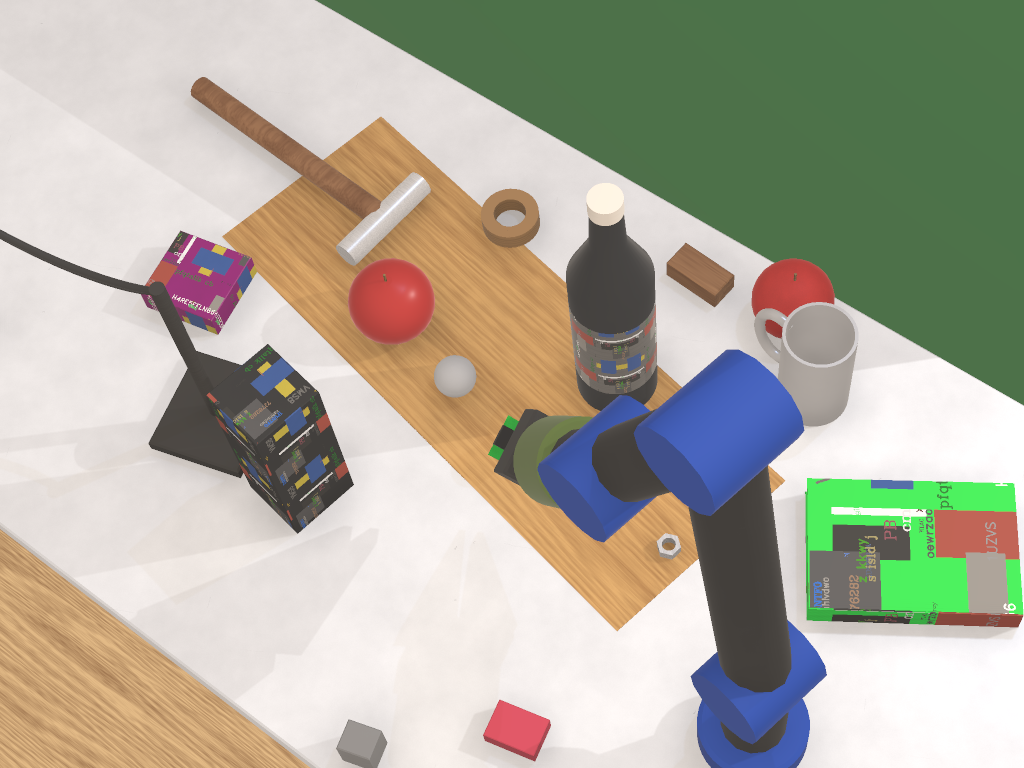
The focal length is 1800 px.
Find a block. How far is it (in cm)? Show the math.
Location: (361, 745)
Edges: (341, 737), (382, 752)
Apparent size = sqrt((382 - 341)^2 + (752 - 737)^2) = 44 px
Actual size: about 3.7 cm
Distance = focal length * actual size / apparent size = 1800 * 3.7 / 44 = 151.4 cm
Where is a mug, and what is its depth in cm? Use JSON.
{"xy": [814, 344], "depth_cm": 165.2}
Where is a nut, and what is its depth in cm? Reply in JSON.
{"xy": [668, 539], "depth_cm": 161.1}
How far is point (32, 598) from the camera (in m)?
2.523
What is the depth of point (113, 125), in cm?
189.2
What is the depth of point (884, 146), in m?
1.997
